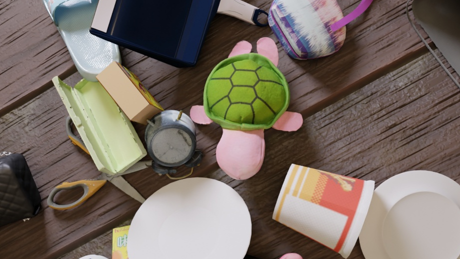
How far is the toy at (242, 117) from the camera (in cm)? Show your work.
Edges: (273, 39), (194, 122)
True size ~ 18.6 cm
Size in pixels = sqrt((273 - 194)**2 + (122 - 39)**2) = 115 px
Focal length ~ 460 px
Depth = focal length * true size / size in pixels = 460 * 18.6 / 115 = 74.4 cm
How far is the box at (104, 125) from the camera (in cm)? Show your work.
Edges: (57, 77), (110, 174)
True size ~ 18.8 cm
Size in pixels = sqrt((110 - 57)**2 + (174 - 77)**2) = 111 px
Depth = focal length * true size / size in pixels = 460 * 18.8 / 111 = 77.9 cm
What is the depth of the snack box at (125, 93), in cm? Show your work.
Edges: (106, 66), (150, 119)
True size ~ 11.3 cm
Size in pixels = sqrt((150 - 106)**2 + (119 - 66)**2) = 69 px
Depth = focal length * true size / size in pixels = 460 * 11.3 / 69 = 75.3 cm
